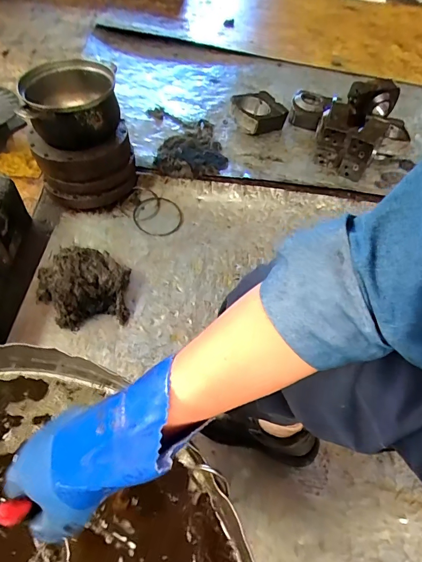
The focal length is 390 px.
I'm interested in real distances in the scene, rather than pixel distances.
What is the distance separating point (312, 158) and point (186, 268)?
513 mm

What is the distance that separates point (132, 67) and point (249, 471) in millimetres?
1393

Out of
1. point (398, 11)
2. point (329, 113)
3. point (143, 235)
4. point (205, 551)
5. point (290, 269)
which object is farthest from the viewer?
point (398, 11)

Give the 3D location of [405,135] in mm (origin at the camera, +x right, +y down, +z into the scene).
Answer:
(570, -426, 1129)

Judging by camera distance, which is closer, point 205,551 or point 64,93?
point 205,551

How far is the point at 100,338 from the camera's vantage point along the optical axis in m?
0.83

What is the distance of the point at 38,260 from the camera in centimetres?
95.4

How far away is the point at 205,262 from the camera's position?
0.95 m

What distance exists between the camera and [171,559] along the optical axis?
40.0 centimetres

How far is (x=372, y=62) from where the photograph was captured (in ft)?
3.85

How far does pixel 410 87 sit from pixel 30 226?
118.0 cm

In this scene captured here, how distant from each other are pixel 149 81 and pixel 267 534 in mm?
1379

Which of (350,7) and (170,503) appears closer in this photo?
(170,503)

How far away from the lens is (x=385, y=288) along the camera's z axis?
247mm

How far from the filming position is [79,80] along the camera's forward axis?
0.97m

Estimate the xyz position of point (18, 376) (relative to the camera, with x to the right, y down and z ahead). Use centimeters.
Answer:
(-24.8, 12.3, 49.7)

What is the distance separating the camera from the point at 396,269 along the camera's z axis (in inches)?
9.47

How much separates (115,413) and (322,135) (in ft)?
3.40

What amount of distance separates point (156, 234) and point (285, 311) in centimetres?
74.8

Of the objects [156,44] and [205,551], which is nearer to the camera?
[205,551]

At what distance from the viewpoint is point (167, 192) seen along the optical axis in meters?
1.03

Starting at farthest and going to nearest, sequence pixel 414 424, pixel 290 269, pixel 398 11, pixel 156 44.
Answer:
pixel 156 44 → pixel 398 11 → pixel 414 424 → pixel 290 269

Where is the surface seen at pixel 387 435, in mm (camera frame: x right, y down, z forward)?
(174, 152, 380)
